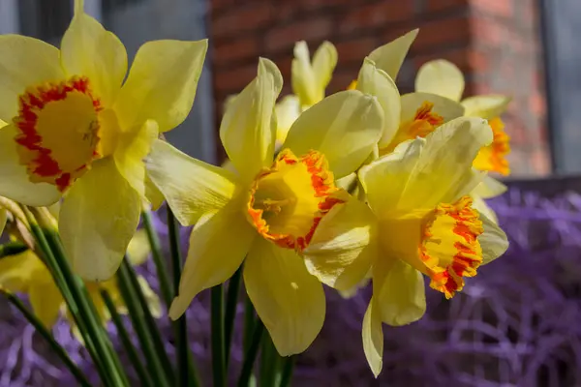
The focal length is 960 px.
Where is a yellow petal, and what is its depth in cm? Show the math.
Pixel: (253, 122)
Endpoints: (243, 179), (267, 59)
Span in the image = √((267 - 243)² + (179 - 59)²) = 122 px
True span ≈ 3.8 cm
Distance from the camera = focal length · true span / span in the image = 960 · 3.8 / 122 = 29.9 cm
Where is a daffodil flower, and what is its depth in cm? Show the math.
Pixel: (269, 201)
Endpoints: (275, 65), (278, 349)
Span in the image = √((278 - 275)² + (349 - 65)²) = 284 px
True span ≈ 8.8 cm
Distance from the camera = focal length · true span / span in the image = 960 · 8.8 / 284 = 29.7 cm
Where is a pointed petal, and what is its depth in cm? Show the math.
Pixel: (99, 221)
Endpoints: (89, 280), (108, 158)
Span in the image = √((108 - 89)² + (280 - 158)²) = 123 px
True span ≈ 3.8 cm
Distance from the camera = focal length · true span / span in the image = 960 · 3.8 / 123 = 29.7 cm
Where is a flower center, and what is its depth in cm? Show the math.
Pixel: (59, 131)
Endpoints: (51, 183), (67, 79)
Span in the image = √((67 - 51)² + (183 - 79)²) = 105 px
True span ≈ 3.3 cm
Distance from the camera = focal length · true span / span in the image = 960 · 3.3 / 105 = 30.2 cm
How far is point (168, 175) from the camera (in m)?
0.280
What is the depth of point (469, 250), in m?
0.307
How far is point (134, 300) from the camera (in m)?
0.350
